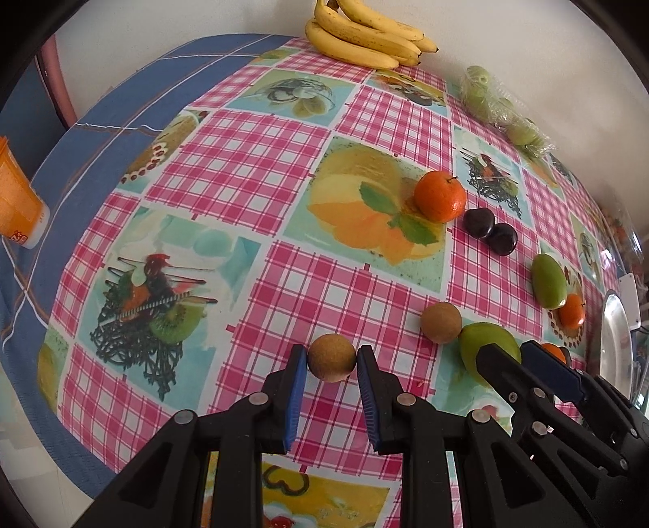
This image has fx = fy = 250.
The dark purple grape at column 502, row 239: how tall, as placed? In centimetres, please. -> 2.4 cm.
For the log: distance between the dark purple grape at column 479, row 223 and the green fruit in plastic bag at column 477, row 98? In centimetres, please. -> 24.5 cm.
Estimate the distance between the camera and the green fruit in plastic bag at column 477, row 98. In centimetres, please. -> 23.1 cm.
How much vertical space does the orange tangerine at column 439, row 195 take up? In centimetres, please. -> 3.2 cm.
